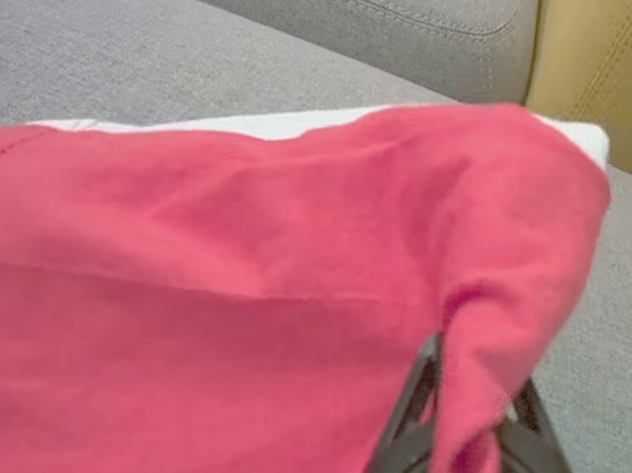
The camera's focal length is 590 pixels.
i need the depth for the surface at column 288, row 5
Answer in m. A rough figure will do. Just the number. 0.41
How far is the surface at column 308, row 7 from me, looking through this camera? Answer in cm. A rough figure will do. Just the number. 41
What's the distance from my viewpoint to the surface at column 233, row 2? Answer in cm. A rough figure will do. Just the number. 42
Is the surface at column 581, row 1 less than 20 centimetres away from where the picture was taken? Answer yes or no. no
